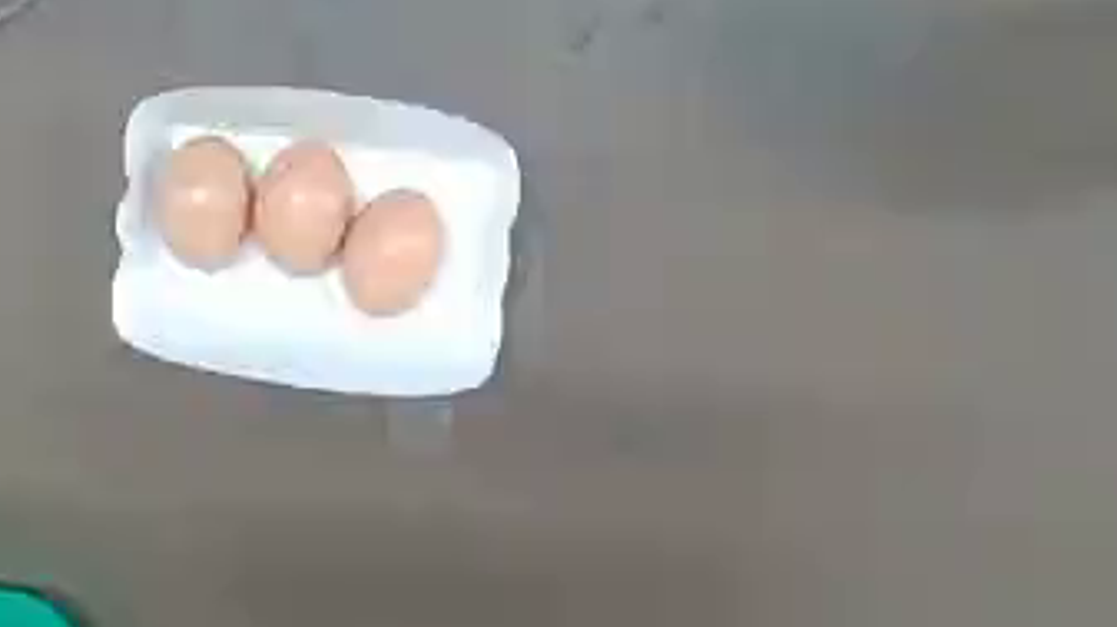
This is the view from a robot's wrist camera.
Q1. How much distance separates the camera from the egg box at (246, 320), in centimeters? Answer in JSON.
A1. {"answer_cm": 57.6}

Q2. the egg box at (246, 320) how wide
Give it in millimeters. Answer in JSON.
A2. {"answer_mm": 174}

